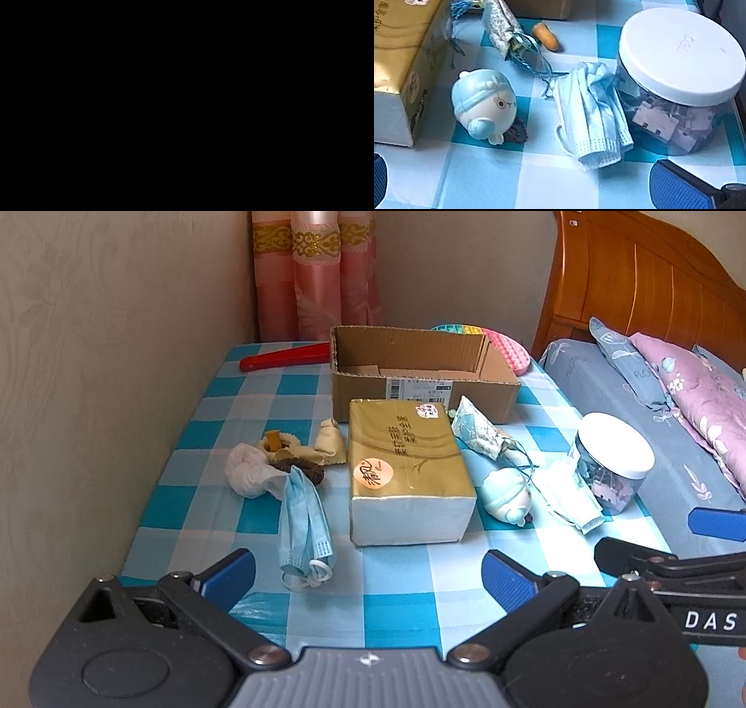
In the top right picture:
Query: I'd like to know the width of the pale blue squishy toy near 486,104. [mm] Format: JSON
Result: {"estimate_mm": 46}
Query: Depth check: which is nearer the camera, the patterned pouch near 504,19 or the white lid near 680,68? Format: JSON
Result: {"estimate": "white lid"}
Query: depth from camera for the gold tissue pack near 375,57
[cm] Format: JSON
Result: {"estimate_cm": 28.1}
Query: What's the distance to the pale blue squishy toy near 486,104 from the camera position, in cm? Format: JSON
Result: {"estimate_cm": 28.1}
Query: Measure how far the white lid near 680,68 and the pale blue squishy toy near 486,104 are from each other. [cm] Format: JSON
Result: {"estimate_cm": 13.7}
